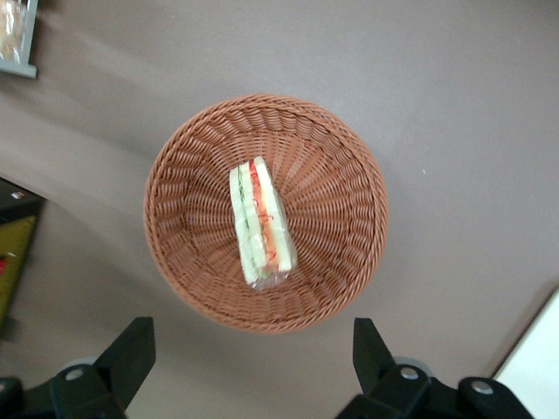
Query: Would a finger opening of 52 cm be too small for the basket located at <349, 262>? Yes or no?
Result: No.
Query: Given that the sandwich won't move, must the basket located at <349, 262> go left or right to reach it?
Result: Left.
